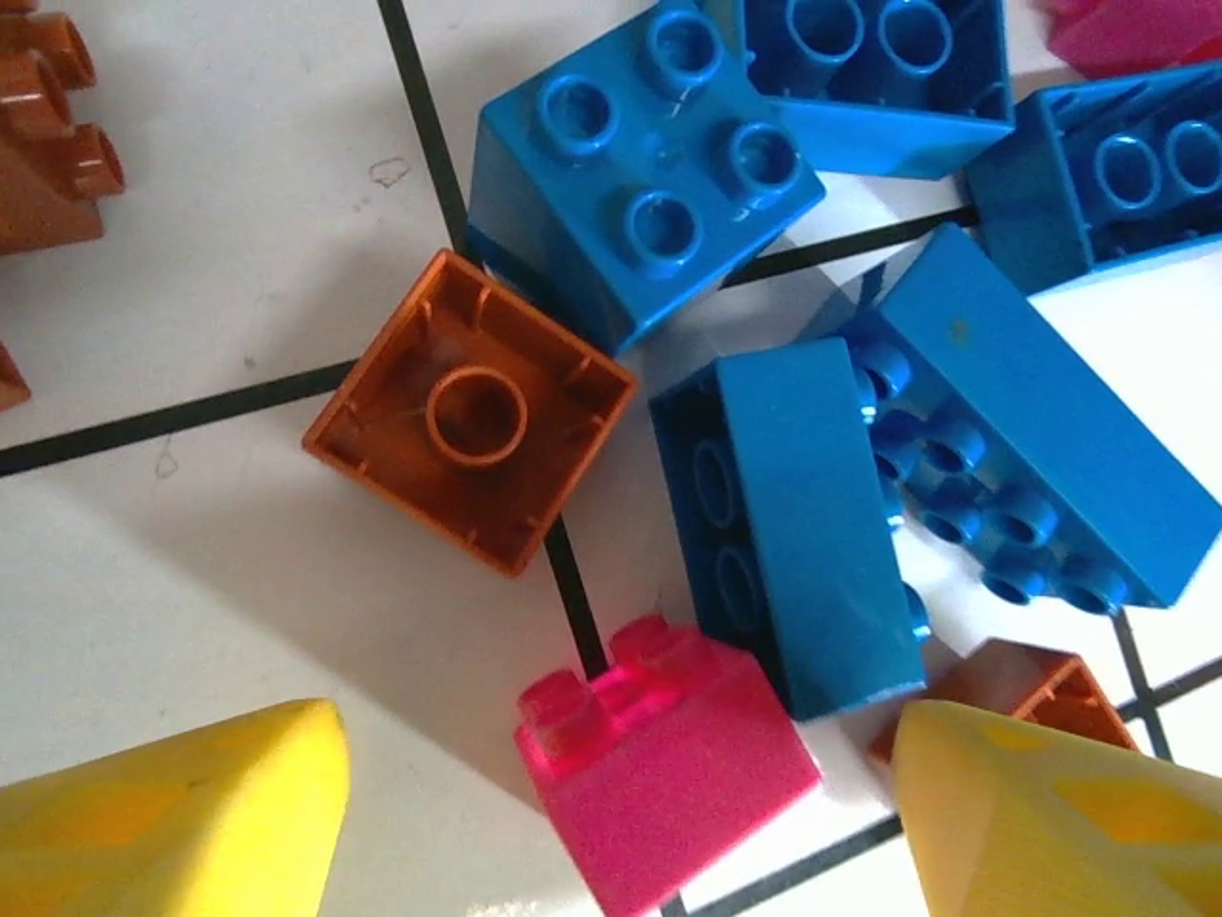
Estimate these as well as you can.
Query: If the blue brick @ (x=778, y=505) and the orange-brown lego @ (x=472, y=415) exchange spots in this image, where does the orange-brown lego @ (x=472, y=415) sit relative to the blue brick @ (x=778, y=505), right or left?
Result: Right
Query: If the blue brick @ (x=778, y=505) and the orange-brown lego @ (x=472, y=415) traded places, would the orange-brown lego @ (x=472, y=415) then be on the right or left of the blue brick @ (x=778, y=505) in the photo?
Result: Right
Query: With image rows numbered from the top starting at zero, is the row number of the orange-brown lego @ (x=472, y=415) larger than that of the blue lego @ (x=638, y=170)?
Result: Yes
